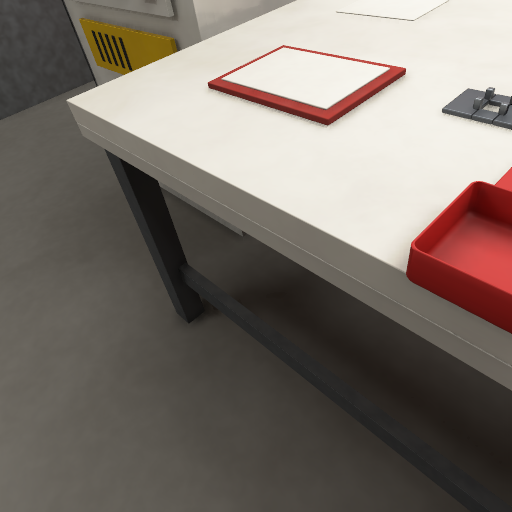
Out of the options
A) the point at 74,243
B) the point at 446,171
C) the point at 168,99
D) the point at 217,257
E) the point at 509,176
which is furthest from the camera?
the point at 74,243

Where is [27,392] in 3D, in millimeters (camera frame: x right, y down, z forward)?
(-697, 416, 1247)

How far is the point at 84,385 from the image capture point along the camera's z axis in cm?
123.7

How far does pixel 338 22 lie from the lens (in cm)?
99.3

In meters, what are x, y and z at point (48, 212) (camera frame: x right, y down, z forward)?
(-0.982, -0.206, 1.936)

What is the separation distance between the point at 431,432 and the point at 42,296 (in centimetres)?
137.2

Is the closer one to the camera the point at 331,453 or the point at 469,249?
the point at 469,249

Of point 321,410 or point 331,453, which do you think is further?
point 321,410

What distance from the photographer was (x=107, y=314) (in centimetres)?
142.8

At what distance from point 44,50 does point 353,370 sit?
3.00m

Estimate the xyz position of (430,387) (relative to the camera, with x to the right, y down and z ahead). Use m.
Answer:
(0.464, 0.350, 1.088)

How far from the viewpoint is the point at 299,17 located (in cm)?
106.5

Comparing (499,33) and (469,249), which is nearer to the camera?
(469,249)

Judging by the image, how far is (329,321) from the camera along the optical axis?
1281mm

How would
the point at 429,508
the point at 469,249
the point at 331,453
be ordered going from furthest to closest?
the point at 331,453
the point at 429,508
the point at 469,249

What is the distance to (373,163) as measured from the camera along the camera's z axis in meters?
0.55

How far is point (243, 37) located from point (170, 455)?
1072 millimetres

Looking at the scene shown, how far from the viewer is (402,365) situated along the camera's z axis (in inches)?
45.02

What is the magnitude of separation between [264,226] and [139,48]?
1075 mm

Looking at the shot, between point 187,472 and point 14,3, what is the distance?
3.01 metres

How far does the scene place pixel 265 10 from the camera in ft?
4.01

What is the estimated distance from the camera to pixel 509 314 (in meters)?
0.33

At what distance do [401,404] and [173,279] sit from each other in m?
0.71
